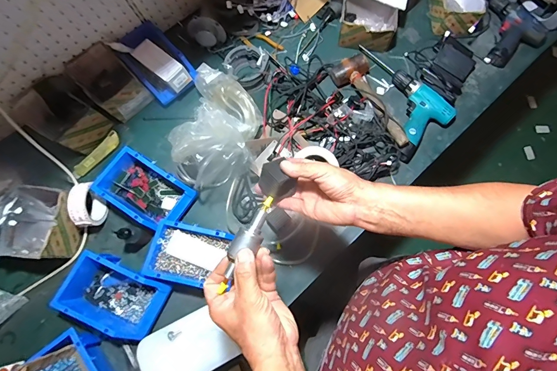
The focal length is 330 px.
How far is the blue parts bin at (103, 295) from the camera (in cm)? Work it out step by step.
Opposite edges: (67, 275), (156, 321)
Physical span ≈ 20.4 cm
Apparent span = sqrt((156 - 67)^2 + (321 - 275)^2) = 100 px
Distance = focal length * physical span / apparent span = 330 * 20.4 / 100 = 67.3 cm
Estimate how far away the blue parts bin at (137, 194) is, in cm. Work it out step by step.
Opposite edges: (107, 165), (183, 216)
Physical span ≈ 20.3 cm
Apparent span = sqrt((183 - 107)^2 + (216 - 165)^2) = 92 px
Distance = focal length * physical span / apparent span = 330 * 20.3 / 92 = 72.8 cm
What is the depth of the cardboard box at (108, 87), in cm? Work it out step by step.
Opposite edges: (81, 53), (135, 115)
Physical span ≈ 19.7 cm
Apparent span = sqrt((135 - 81)^2 + (115 - 53)^2) = 82 px
Distance = focal length * physical span / apparent span = 330 * 19.7 / 82 = 79.3 cm
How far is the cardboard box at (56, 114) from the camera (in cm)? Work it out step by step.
Opposite edges: (31, 85), (94, 147)
Physical span ≈ 20.3 cm
Apparent span = sqrt((94 - 31)^2 + (147 - 85)^2) = 88 px
Distance = focal length * physical span / apparent span = 330 * 20.3 / 88 = 76.1 cm
